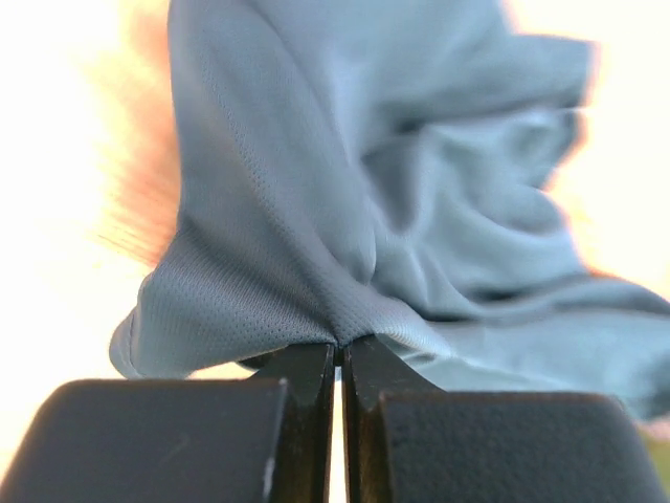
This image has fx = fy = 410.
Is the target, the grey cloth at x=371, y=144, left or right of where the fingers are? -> right
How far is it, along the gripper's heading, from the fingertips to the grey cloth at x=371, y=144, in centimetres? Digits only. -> 8.3
